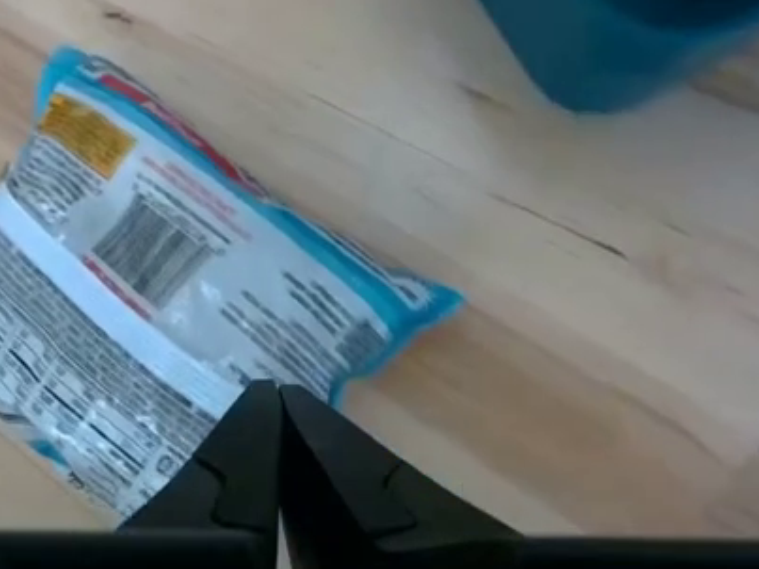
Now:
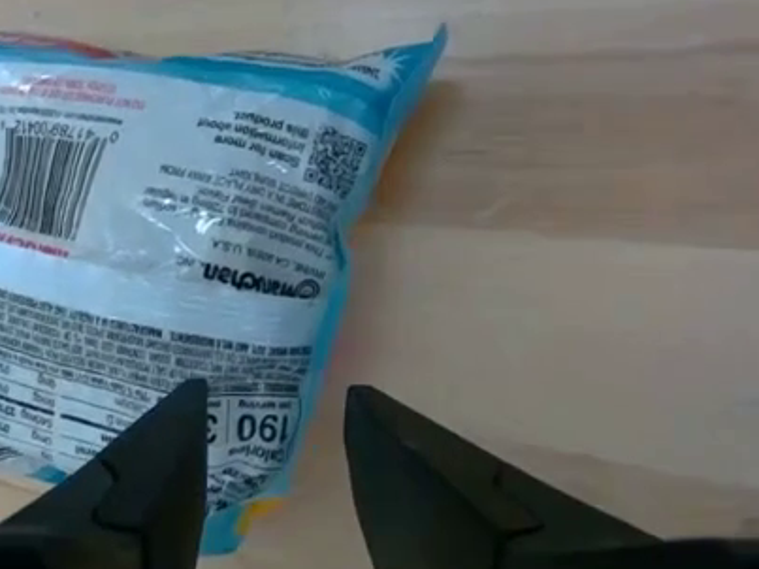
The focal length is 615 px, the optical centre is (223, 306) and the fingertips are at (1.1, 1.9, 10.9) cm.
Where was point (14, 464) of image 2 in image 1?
[22, 430]
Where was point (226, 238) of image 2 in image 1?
[266, 364]
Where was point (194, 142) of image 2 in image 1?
[275, 286]
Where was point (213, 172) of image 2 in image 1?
[279, 315]
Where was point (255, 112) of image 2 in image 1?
[324, 286]
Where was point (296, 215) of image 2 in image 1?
[319, 369]
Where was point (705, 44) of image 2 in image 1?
[613, 386]
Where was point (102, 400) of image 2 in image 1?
[125, 428]
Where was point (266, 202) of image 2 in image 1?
[304, 353]
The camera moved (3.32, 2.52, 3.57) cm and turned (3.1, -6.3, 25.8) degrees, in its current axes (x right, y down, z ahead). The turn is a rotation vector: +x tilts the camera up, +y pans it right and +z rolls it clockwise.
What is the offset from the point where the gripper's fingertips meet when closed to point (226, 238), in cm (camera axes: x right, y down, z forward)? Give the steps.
In image 1: (266, 364)
Lens distortion: small
Without the rotation = (266, 364) rotated by (-3.1, 6.3, -25.8) degrees = (362, 358)
Disparity in x = 362 − 226 = 136 px
Pixels from centre = 362 − 223 = 139 px
Depth = (focal length × move right − pixels from centre × move ahead) / disparity = (615 × 3.32 − 139 × 3.57) / 136 = (2041.8 − 496.23) / 136 = 1545.57 / 136 = 11.4 cm
Right of the camera = (x − centre x) × depth / focal length = (226 − 223) × 11.4 / 615 = 0.1 cm
Down from the camera = (y − centre y) × depth / focal length = (238 − 306) × 11.4 / 615 = -1.3 cm
From the fingertips = (right, down, depth) − fingertips = (0.1, -1.3, 11.4) − (1.1, 1.9, 10.9) = (-1.0, -3.2, 0.5) cm
Would the fingertips close on that exact spot? no
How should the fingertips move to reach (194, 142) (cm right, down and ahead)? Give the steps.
In image 1: (275, 286)
Lens distortion: small
Without the rotation = (275, 286) rotated by (-3.1, 6.3, -25.8) degrees = (335, 282)
Disparity in x = 335 − 194 = 141 px
Pixels from centre = 335 − 223 = 112 px
Depth = (focal length × move right − pixels from centre × move ahead) / disparity = (615 × 3.32 − 112 × 3.57) / 141 = (2041.8 − 399.84) / 141 = 1641.96 / 141 = 11.6 cm
Right of the camera = (x − centre x) × depth / focal length = (194 − 223) × 11.6 / 615 = -0.5 cm
Down from the camera = (y − centre y) × depth / focal length = (142 − 306) × 11.6 / 615 = -3.1 cm
From the fingertips = (right, down, depth) − fingertips = (-0.5, -3.1, 11.6) − (1.1, 1.9, 10.9) = (-1.6, -5.0, 0.7) cm
Would the fingertips close on that exact spot? no
